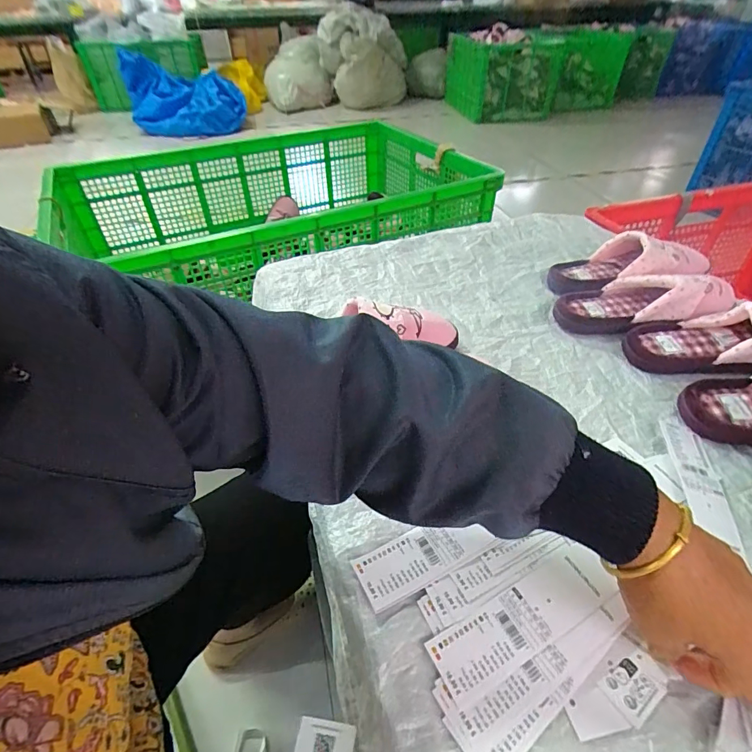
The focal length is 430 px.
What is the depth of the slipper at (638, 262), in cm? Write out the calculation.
Edge pixels: (546, 281), (706, 256)
Actual size parallel to the image plane ≈ 24.6 cm
Size in pixels = √((706 − 546)² + (281 − 256)²) = 162 px
Distance = focal length × actual size / size in pixels = 430 × 24.6 / 162 = 65.3 cm
